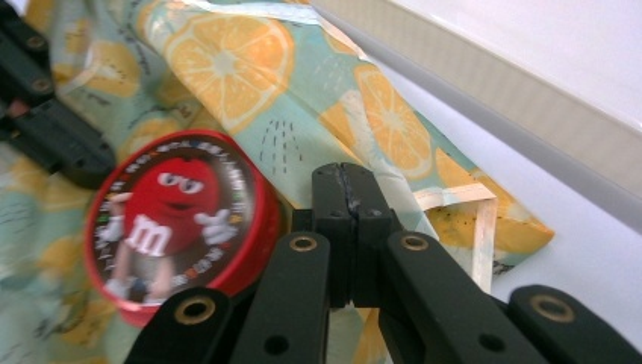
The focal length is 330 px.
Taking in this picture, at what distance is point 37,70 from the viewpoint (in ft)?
0.45

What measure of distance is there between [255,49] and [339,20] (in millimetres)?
109

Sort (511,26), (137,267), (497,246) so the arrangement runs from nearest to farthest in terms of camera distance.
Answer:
1. (137,267)
2. (497,246)
3. (511,26)

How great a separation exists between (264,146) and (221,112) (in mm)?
37

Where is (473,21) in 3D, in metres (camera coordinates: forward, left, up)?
(0.211, -0.099, 0.103)

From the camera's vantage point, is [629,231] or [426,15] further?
[426,15]

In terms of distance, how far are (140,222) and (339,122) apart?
78 millimetres

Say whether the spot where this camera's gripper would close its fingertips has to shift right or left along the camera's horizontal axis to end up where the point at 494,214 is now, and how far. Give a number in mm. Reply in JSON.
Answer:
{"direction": "right", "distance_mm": 62}

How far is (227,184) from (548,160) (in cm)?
15.6

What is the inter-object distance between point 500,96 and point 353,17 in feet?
0.36

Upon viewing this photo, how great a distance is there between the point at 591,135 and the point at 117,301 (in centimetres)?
19.6

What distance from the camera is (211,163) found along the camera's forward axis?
0.11 meters

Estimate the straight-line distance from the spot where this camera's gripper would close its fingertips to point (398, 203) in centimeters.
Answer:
1.8

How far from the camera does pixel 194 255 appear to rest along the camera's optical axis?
99mm

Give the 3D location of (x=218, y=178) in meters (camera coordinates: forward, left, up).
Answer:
(0.109, 0.034, 0.001)

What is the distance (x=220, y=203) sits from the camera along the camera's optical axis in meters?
0.10

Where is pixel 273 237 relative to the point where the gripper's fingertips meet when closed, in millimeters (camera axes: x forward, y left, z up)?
(-18, 22, -9)

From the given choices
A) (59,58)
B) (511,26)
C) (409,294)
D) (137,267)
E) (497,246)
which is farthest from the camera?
(511,26)

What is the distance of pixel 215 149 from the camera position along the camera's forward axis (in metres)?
0.12

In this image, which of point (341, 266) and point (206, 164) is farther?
point (206, 164)

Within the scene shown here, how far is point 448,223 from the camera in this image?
0.436 feet

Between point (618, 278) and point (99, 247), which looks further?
point (618, 278)

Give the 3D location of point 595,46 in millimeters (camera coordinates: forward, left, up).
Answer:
(185, -156, 77)

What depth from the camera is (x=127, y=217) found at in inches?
4.26

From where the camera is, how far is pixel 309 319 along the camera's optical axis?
5.1 centimetres

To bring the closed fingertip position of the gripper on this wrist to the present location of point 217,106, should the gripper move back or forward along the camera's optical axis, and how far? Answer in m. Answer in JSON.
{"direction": "forward", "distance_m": 0.023}

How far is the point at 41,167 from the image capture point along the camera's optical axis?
0.458 ft
